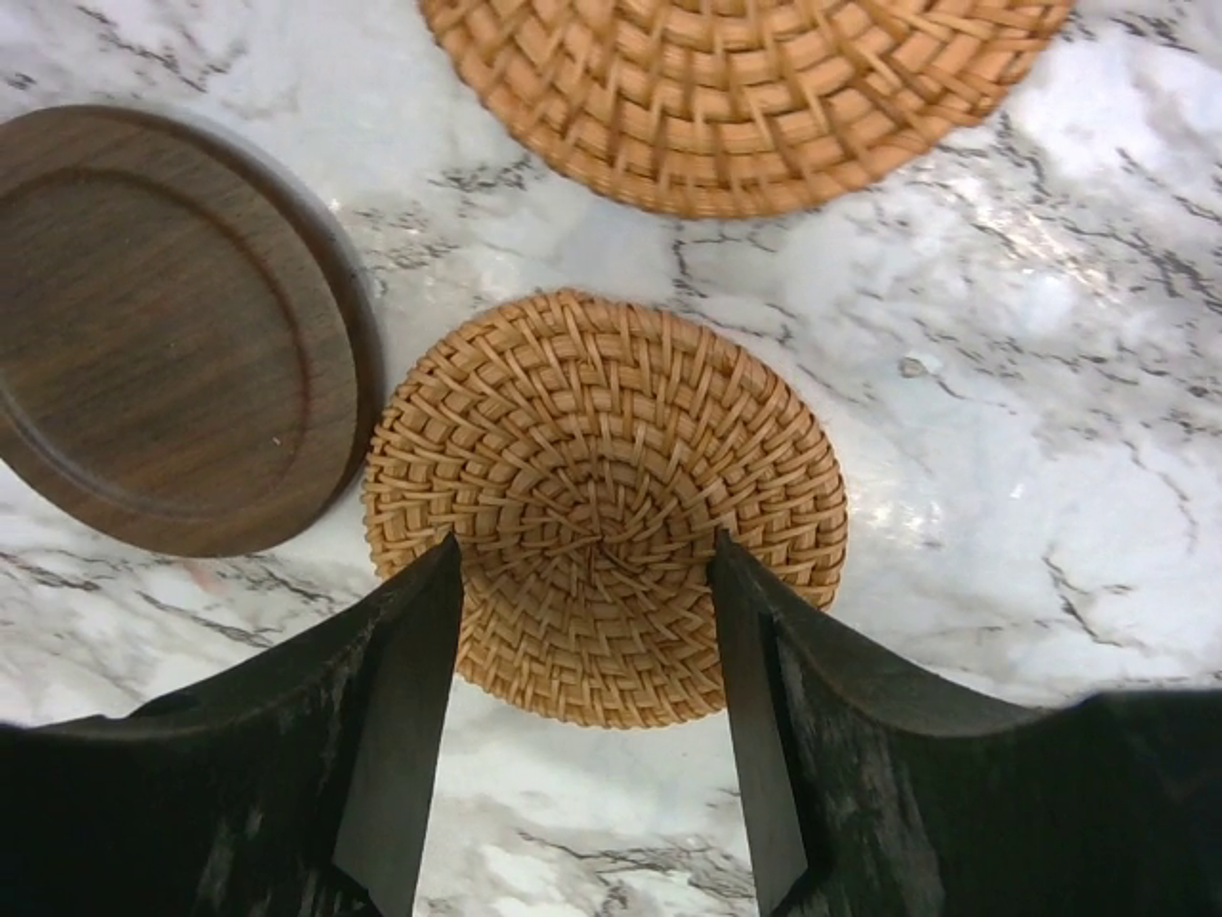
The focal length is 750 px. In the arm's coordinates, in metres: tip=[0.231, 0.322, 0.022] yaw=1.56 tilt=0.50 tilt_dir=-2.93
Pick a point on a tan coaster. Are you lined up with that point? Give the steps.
Tan coaster: pixel (583, 434)
Where the gripper would land: (588, 551)
Offset right in the image ≈ 0.000 m
Offset up in the image ≈ 0.025 m
Image right, in the arm's axes = (cos(yaw), sin(yaw)) = (cos(1.56), sin(1.56)) = (0.011, 1.000)
Image up, in the arm's axes = (-sin(yaw), cos(yaw)) = (-1.000, 0.011)
Move = offset right · image right + offset up · image up = 0.000 · (0.011, 1.000) + 0.025 · (-1.000, 0.011) = (-0.025, 0.000) m
Target = tip + move = (0.231, 0.322) + (-0.025, 0.000) = (0.206, 0.322) m
Distance to move = √((-0.025)² + 0.000²) = 0.025 m
Lined up (within 0.02 m)? 0.025 ≥ 0.02, so no
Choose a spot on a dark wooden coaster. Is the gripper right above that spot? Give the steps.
Dark wooden coaster: pixel (188, 354)
Where the gripper would land: (588, 551)
Offset right in the image ≈ -0.078 m
Offset up in the image ≈ 0.040 m
Image right, in the arm's axes = (cos(yaw), sin(yaw)) = (cos(1.56), sin(1.56)) = (0.011, 1.000)
Image up, in the arm's axes = (-sin(yaw), cos(yaw)) = (-1.000, 0.011)
Move = offset right · image right + offset up · image up = -0.078 · (0.011, 1.000) + 0.040 · (-1.000, 0.011) = (-0.041, -0.078) m
Target = tip + move = (0.231, 0.322) + (-0.041, -0.078) = (0.190, 0.244) m
Distance to move = √((-0.041)² + (-0.078)²) = 0.088 m
Lined up (within 0.02 m)? 0.088 ≥ 0.02, so no
